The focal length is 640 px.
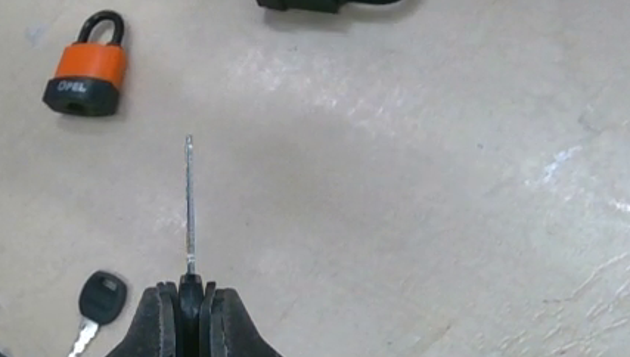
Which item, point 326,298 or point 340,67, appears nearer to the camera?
point 326,298

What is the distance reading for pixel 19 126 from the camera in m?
0.396

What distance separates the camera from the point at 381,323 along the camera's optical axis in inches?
12.46

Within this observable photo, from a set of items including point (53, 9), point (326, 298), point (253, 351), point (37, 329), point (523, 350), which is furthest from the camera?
point (53, 9)

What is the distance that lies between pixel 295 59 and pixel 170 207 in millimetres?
111

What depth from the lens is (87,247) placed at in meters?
0.358

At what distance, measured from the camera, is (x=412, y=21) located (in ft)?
1.203

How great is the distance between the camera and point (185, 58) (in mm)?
388

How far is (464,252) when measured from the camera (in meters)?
0.321

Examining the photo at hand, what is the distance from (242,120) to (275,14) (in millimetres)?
70

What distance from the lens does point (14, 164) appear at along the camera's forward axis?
0.387 metres

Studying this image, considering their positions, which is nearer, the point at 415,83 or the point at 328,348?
the point at 328,348

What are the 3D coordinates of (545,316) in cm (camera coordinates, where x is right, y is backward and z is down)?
(10.0, -30.6, 6.1)

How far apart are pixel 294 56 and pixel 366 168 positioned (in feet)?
0.267

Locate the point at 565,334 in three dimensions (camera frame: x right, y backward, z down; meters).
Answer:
(0.107, -0.302, 0.068)

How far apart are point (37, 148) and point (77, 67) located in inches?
2.38

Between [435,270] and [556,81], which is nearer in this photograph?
[435,270]

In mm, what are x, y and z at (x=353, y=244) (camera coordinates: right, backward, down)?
(18, -331, 33)

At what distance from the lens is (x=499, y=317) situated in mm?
309

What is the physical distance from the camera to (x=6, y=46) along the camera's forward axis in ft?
1.382

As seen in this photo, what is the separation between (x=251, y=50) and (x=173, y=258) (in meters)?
0.131

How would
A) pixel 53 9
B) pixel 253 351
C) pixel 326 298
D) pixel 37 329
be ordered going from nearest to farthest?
pixel 253 351, pixel 326 298, pixel 37 329, pixel 53 9

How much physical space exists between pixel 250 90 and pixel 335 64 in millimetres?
51
